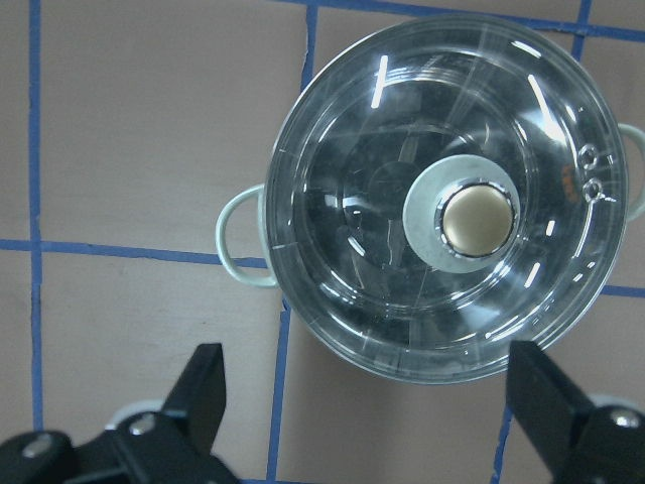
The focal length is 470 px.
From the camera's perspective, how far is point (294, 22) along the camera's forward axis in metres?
0.41

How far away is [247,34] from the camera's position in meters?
0.41

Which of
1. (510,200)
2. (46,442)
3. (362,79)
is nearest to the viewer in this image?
(46,442)

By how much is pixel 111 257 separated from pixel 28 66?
181mm

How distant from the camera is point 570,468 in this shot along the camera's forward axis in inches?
3.11

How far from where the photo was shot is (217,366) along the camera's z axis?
136 mm

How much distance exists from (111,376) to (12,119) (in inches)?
10.04

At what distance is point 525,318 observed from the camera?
13.46 inches

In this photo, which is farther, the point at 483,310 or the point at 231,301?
the point at 231,301

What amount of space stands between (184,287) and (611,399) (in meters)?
0.45

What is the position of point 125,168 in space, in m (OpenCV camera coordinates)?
(-0.186, -0.065, 0.428)

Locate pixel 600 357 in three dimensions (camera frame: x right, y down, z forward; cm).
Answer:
(27.5, 12.0, 48.0)

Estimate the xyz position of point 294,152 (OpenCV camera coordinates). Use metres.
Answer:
(-0.023, -0.057, 0.308)

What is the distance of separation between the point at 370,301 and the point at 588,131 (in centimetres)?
20.0

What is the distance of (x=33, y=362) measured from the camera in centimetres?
45.9

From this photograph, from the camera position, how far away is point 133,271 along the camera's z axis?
0.45 metres

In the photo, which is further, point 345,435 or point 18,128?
point 345,435

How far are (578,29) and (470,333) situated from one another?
11.41 inches

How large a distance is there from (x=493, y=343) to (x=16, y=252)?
1.400 ft

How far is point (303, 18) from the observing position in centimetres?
41.0

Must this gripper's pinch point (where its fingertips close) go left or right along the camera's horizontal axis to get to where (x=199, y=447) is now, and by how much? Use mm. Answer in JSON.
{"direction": "left", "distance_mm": 44}

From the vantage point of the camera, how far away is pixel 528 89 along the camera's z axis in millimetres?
314

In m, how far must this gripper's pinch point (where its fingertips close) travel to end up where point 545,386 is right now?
0.06

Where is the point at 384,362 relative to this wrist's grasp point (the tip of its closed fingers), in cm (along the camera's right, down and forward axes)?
(2.6, 4.6, 16.7)

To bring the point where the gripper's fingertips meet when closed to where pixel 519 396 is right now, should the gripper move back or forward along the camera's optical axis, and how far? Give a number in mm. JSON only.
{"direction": "back", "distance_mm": 24}

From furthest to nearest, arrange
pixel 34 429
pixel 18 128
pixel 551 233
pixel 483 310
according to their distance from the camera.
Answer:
pixel 34 429 → pixel 18 128 → pixel 483 310 → pixel 551 233

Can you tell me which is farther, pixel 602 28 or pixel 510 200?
pixel 602 28
